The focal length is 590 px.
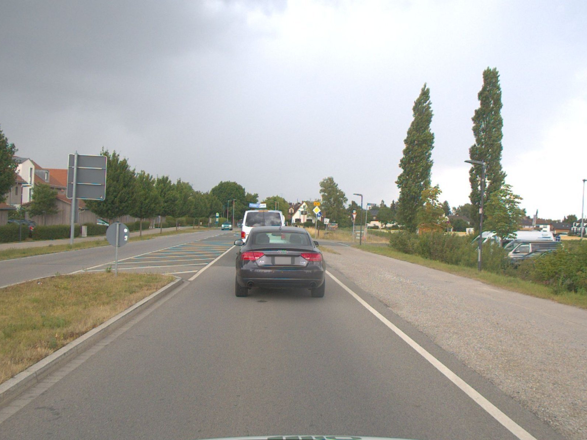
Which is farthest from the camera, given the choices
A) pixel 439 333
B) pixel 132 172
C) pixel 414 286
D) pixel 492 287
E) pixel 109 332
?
pixel 132 172

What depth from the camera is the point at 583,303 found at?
540 inches

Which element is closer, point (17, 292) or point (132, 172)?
point (17, 292)

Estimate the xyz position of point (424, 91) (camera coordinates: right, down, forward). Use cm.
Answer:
(1323, -1238, 6011)

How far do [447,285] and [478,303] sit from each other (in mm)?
3829

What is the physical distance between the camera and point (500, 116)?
59995mm

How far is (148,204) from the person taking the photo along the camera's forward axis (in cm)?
6257

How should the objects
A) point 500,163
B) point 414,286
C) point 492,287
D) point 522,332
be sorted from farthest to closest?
point 500,163 → point 492,287 → point 414,286 → point 522,332

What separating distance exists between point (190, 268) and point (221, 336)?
37.1ft

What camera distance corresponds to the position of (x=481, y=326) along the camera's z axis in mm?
9630

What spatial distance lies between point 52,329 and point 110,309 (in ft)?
5.39

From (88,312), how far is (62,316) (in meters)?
1.12

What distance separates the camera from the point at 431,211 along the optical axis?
44785 millimetres

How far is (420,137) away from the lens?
193 feet

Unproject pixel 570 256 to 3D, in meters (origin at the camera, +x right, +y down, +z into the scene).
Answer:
(9.41, 1.19, 20.30)

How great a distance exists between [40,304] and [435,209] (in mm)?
37306

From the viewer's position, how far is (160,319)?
9.17 m

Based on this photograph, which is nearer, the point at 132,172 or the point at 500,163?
the point at 132,172

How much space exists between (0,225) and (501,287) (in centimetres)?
4113

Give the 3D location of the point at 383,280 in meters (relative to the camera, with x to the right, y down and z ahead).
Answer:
(2.52, 1.61, 16.58)

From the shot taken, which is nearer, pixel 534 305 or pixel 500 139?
pixel 534 305

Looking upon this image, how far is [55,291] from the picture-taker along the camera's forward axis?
467 inches

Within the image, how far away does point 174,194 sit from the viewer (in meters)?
75.2
